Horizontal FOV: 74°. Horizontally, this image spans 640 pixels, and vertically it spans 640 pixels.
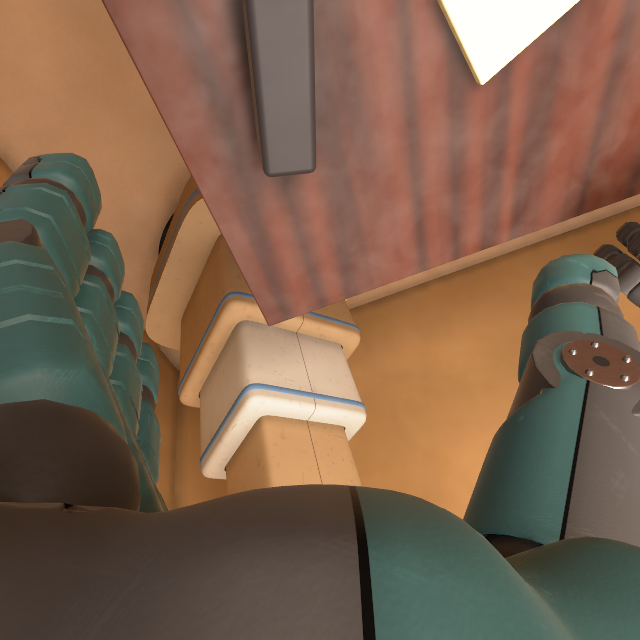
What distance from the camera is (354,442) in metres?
1.176

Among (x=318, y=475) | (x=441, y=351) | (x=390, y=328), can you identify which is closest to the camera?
(x=318, y=475)

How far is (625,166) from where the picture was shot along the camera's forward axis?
0.437m

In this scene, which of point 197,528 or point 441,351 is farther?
point 441,351

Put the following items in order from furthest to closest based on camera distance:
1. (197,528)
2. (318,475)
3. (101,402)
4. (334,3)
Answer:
(318,475) > (334,3) > (101,402) > (197,528)

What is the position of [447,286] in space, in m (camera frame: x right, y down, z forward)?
(0.452, -0.119, 1.492)

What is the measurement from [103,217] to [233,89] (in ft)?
3.152

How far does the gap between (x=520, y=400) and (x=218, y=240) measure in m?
0.952

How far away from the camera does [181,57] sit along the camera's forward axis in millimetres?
291

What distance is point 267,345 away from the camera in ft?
2.672

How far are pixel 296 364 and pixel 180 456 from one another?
698 millimetres

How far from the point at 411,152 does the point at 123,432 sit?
367 mm

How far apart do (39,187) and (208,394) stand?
82.0 centimetres

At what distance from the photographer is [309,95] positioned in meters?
0.290

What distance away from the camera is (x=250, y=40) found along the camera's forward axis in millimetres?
264

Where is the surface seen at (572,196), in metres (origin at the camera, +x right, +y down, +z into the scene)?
(0.269, -0.132, 0.448)

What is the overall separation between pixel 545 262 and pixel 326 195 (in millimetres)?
1318

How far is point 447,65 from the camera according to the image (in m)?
0.333

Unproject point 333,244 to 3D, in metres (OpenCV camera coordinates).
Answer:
(0.014, -0.076, 0.421)

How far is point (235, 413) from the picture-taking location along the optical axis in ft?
2.394

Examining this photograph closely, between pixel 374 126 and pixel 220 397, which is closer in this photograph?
pixel 374 126

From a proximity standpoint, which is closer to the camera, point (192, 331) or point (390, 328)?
point (192, 331)

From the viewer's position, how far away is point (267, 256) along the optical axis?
16.27 inches
